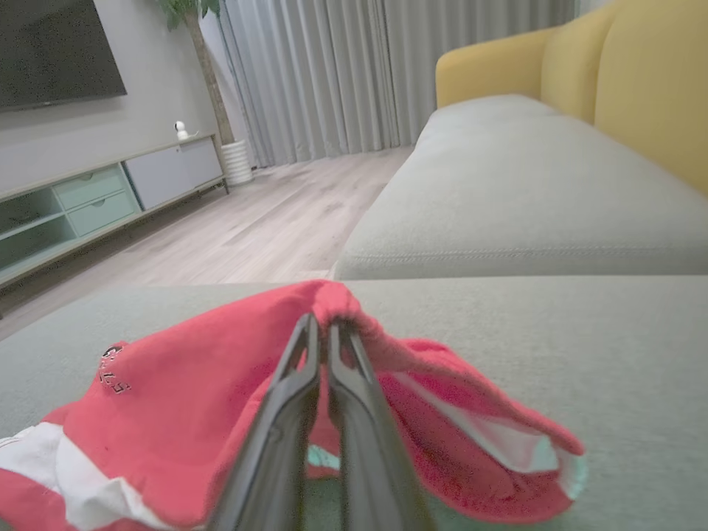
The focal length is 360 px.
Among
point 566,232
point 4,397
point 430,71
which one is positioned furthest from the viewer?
point 430,71

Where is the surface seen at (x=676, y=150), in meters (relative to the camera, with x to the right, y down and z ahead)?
(0.608, -0.217, 0.735)

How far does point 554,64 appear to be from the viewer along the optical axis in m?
1.86

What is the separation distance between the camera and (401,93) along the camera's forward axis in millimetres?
3384

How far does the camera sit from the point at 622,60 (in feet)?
3.48

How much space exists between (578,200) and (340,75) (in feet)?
11.00

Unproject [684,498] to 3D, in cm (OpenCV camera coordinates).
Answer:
(14.6, 10.3, 15.8)

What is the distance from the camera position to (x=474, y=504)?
0.521 ft

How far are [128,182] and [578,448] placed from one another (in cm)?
254.4

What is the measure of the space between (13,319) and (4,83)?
1246 millimetres

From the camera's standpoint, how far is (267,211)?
2317 mm

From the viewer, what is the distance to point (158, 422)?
7.54 inches

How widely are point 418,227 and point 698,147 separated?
506mm

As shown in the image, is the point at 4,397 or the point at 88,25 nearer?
the point at 4,397

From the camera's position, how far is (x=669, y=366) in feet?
0.75

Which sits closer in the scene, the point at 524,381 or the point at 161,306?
the point at 524,381

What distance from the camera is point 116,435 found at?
0.645ft

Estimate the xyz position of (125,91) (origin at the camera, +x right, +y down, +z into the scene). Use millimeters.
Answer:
(-1557, -1197, 2417)

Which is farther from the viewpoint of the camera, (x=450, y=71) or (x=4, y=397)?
(x=450, y=71)

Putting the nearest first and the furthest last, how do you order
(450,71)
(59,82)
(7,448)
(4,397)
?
1. (7,448)
2. (4,397)
3. (59,82)
4. (450,71)

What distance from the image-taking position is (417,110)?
11.168ft

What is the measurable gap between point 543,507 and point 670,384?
0.405ft

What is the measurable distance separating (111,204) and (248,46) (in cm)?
236.8
